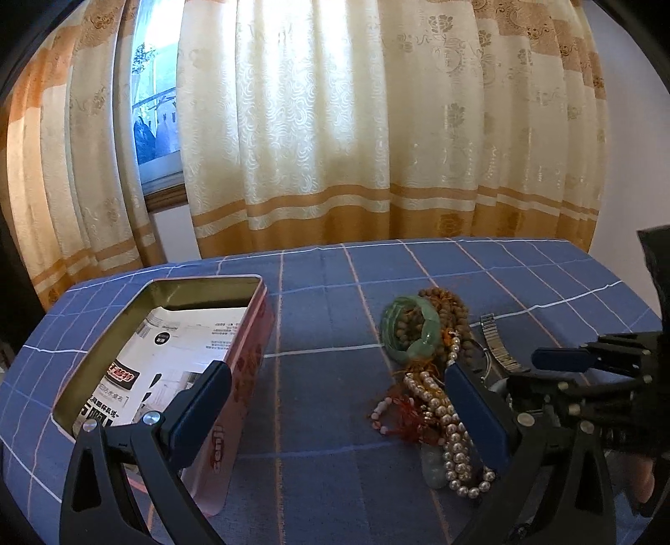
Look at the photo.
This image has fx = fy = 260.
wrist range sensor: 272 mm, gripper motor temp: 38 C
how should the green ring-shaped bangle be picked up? Gently by the rim, without snagging the beads
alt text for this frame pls Two black grippers over a blue checked tablecloth with an open tin and a pile of beads and bracelets.
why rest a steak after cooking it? Resting helps the meat hold on to its juices when it's cut.
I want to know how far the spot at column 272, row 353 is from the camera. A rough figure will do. 0.21 metres
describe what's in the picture A table by a curtained window holds an open tin with printed paper inside and a heap of jewellery, with dark gripper jaws reaching in from both sides.
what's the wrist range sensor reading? 272 mm
